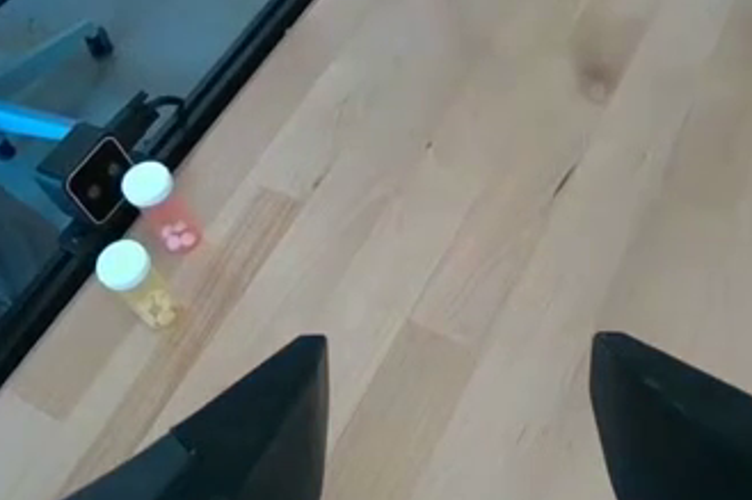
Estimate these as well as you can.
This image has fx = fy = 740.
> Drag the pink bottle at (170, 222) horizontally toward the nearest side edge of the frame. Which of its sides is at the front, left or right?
left
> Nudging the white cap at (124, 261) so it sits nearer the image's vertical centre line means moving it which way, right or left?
right
